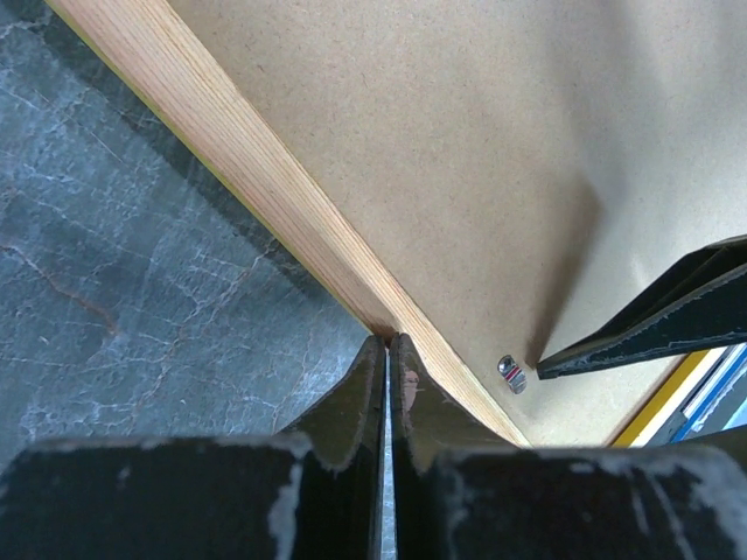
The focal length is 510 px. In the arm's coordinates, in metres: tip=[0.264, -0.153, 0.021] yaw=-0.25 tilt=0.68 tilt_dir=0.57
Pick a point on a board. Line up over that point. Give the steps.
Board: at (517, 146)
Spot straight below the gripper: (359, 318)
Offset right in the image ≈ 0.052 m
Offset up in the image ≈ 0.052 m
Image right, in the arm's axes = (cos(yaw), sin(yaw)) = (cos(-0.25), sin(-0.25)) = (0.969, -0.247)
Image up, in the arm's axes = (-sin(yaw), cos(yaw)) = (0.247, 0.969)
Move = offset right × image right + offset up × image up = 0.052 × (0.969, -0.247) + 0.052 × (0.247, 0.969) = (0.063, 0.038) m
Goal = tip + move = (0.264, -0.153) + (0.063, 0.038) = (0.327, -0.115) m
Distance to move = √(0.063² + 0.038²) = 0.074 m
Lined up before moving (within 0.02 m)? 0.074 ≥ 0.02, so no
